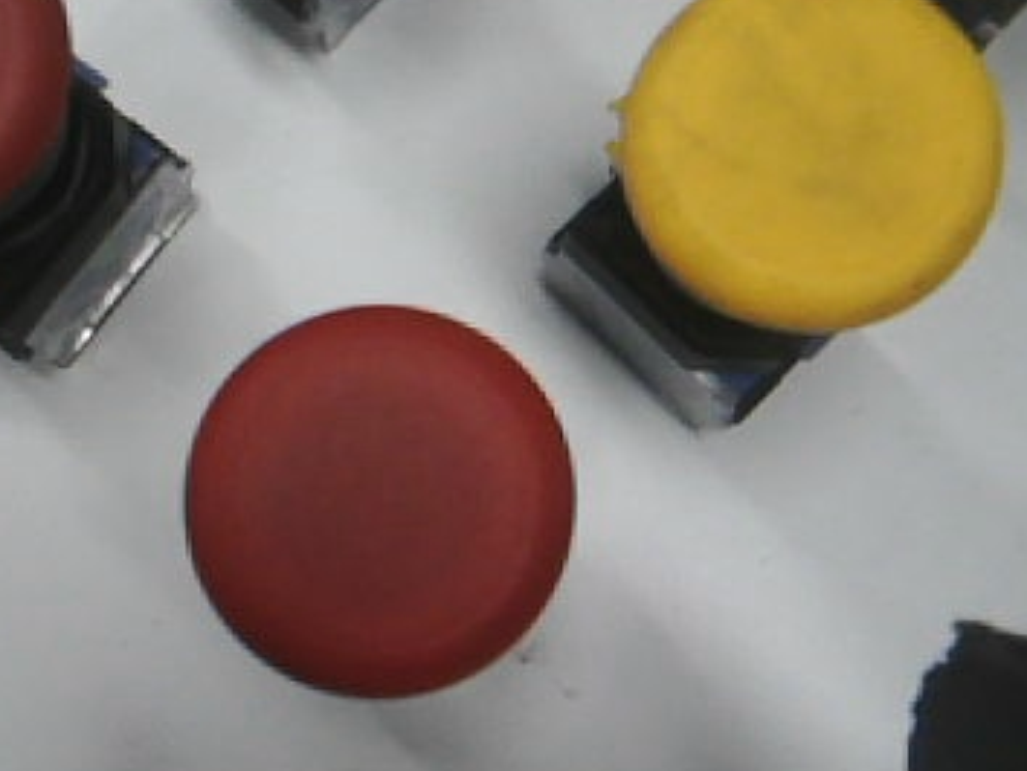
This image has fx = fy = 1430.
Question: For the red button located at (x=381, y=465) to reach the yellow button located at (x=813, y=117), which vertical direction in the image does it need to move?
Answer: Up

Question: If you use the yellow button located at (x=813, y=117) as a reference, is the red button located at (x=381, y=465) on the left or the right in the photo?
Answer: Left

Question: Based on the photo, is the red button located at (x=381, y=465) narrow enough to grip with fingers that open to 5cm? Answer yes or no.
Answer: Yes

